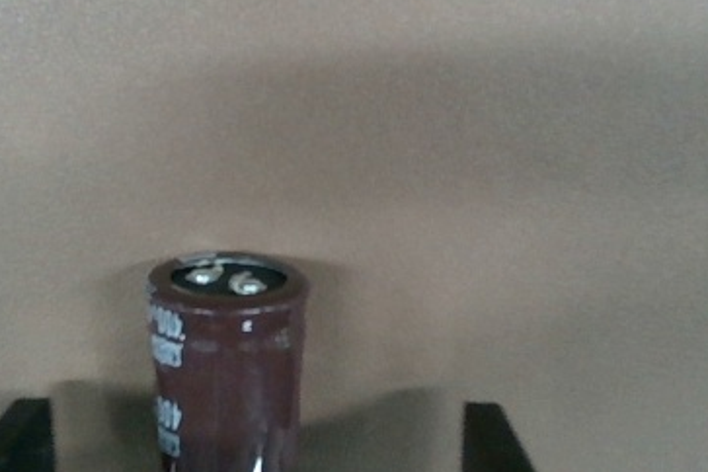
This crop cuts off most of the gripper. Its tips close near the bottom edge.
**Could you estimate how far the upright dark electrolytic capacitor at (225, 430) is from the fingertips of the gripper (mm)?**
38 millimeters

